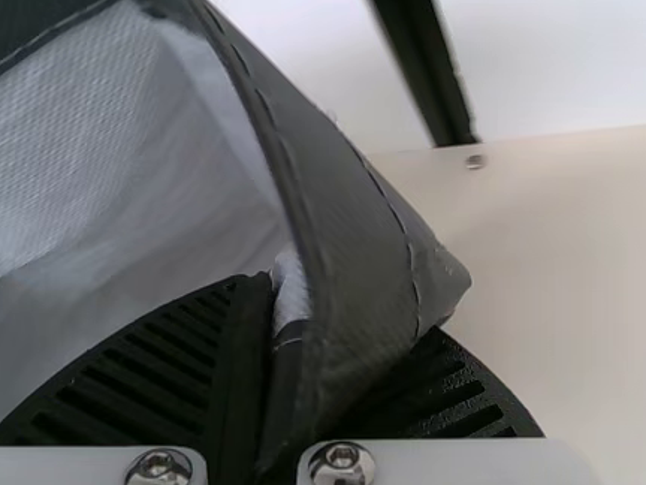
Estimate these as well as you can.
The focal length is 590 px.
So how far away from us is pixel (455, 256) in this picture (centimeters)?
About 45.9cm from the camera.
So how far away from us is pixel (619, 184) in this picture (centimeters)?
About 43.3cm from the camera.
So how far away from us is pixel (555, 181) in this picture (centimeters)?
About 45.4cm from the camera.
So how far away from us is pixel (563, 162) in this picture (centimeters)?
About 45.8cm from the camera.
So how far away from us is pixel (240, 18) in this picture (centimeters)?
About 40.2cm from the camera.
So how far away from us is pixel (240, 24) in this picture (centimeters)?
About 40.8cm from the camera.
